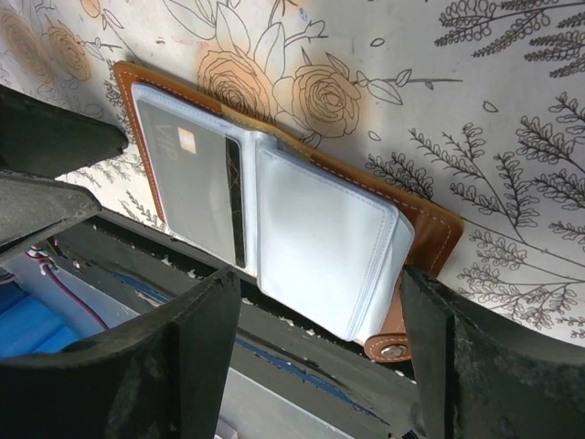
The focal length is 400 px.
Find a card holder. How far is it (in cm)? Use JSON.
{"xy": [330, 226], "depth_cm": 15.2}
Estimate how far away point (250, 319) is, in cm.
27.6
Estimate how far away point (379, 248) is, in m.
0.145
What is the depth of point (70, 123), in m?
0.201
